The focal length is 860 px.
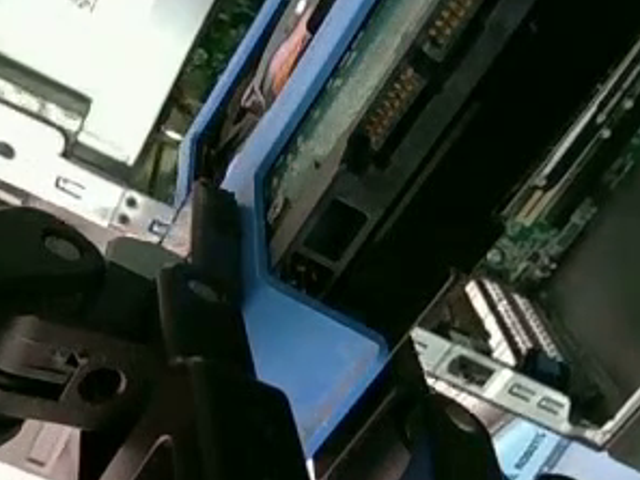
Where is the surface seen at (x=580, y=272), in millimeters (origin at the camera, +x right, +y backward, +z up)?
(143, -491, -19)

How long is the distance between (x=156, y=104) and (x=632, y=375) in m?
0.236

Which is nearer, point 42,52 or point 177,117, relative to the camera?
point 42,52

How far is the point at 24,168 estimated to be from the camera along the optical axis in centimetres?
30.2

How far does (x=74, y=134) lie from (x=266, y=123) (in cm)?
15.8

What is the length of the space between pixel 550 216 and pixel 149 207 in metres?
0.269

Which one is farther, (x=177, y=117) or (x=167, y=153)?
(x=177, y=117)

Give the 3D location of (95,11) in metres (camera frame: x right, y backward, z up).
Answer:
(-0.077, -0.296, 0.078)

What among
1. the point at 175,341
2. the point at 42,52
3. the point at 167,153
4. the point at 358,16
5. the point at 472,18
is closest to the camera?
the point at 175,341

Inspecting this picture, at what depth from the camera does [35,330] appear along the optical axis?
98 mm

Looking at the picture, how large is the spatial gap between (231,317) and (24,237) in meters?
0.029

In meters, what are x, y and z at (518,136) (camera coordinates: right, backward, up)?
(0.029, -0.131, 0.015)

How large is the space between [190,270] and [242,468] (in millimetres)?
42

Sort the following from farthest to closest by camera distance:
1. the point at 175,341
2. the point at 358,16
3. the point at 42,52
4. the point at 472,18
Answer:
the point at 42,52 → the point at 358,16 → the point at 472,18 → the point at 175,341

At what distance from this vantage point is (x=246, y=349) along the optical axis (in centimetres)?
10.7

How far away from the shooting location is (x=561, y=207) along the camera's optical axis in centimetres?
50.1

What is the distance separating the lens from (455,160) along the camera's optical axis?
0.434 ft

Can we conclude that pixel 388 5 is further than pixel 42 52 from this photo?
No

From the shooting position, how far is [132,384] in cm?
10.7

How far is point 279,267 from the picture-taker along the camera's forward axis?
0.139 m

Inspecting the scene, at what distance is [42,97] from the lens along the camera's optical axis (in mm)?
303

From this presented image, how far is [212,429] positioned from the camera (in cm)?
8.4
